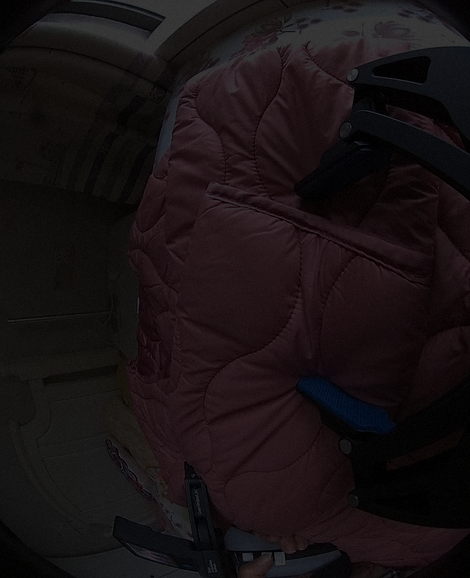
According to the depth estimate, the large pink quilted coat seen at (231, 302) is 4.6 inches from the camera.
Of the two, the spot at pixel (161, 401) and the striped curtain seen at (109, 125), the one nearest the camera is the spot at pixel (161, 401).
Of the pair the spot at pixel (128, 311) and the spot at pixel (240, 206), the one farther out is the spot at pixel (128, 311).
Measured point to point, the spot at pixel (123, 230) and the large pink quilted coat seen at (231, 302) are 29.1 inches apart.
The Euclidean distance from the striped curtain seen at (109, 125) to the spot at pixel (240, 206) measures 19.7 inches.
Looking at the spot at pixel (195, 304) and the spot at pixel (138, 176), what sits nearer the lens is the spot at pixel (195, 304).
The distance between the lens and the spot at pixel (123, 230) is 27.4 inches.
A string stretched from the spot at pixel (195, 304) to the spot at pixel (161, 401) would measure 6.9 inches.
